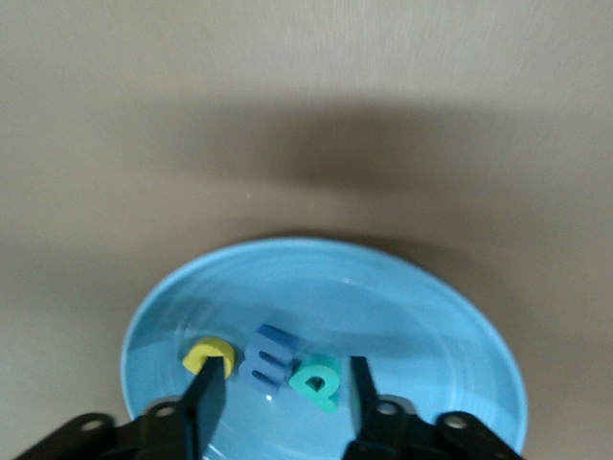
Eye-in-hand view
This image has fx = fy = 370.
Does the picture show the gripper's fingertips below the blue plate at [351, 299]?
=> Yes.
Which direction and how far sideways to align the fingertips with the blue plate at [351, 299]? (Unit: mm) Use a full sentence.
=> Measured left/right from the fingertips, the blue plate at [351, 299] sits 30 mm to the right.
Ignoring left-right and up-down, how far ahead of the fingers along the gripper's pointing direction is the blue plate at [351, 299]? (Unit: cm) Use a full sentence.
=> The forward distance from the fingertips along the gripper's axis to the blue plate at [351, 299] is 1.4 cm.
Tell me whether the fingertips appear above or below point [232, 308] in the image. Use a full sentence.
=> In the image, the fingertips are below point [232, 308].
